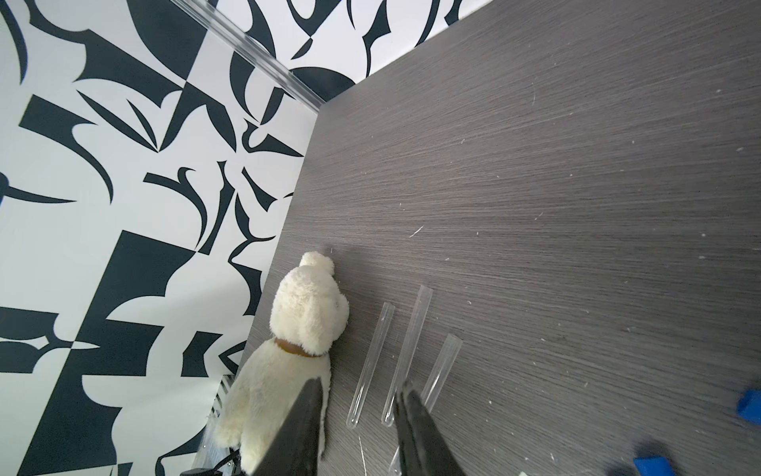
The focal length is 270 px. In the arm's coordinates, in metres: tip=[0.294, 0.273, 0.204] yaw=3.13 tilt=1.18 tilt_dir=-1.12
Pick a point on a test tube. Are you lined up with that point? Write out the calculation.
Test tube: pixel (387, 313)
Going straight down, the gripper lands at: (548, 398)
Gap right in the picture ≈ -0.165 m
Gap up in the picture ≈ 0.092 m
Picture right, in the arm's axes = (cos(yaw), sin(yaw)) = (cos(3.13), sin(3.13)) = (-1.000, 0.012)
Picture up, in the arm's axes = (-sin(yaw), cos(yaw)) = (-0.012, -1.000)
Move = gap right × picture right + gap up × picture up = -0.165 × (-1.000, 0.012) + 0.092 × (-0.012, -1.000) = (0.164, -0.094) m
Target = tip + move = (0.294, 0.273) + (0.164, -0.094) = (0.458, 0.179) m
Length of the move = √(0.164² + (-0.094)²) = 0.189 m
Lined up (within 0.02 m)? 0.189 ≥ 0.02, so no
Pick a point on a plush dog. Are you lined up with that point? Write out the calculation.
Plush dog: pixel (310, 306)
Going straight down, the gripper lands at: (548, 398)
Gap right in the picture ≈ -0.206 m
Gap up in the picture ≈ 0.091 m
Picture right, in the arm's axes = (cos(yaw), sin(yaw)) = (cos(3.13), sin(3.13)) = (-1.000, 0.012)
Picture up, in the arm's axes = (-sin(yaw), cos(yaw)) = (-0.012, -1.000)
Move = gap right × picture right + gap up × picture up = -0.206 × (-1.000, 0.012) + 0.091 × (-0.012, -1.000) = (0.205, -0.093) m
Target = tip + move = (0.294, 0.273) + (0.205, -0.093) = (0.499, 0.180) m
Length of the move = √(0.205² + (-0.093)²) = 0.225 m
Lined up (within 0.02 m)? 0.225 ≥ 0.02, so no
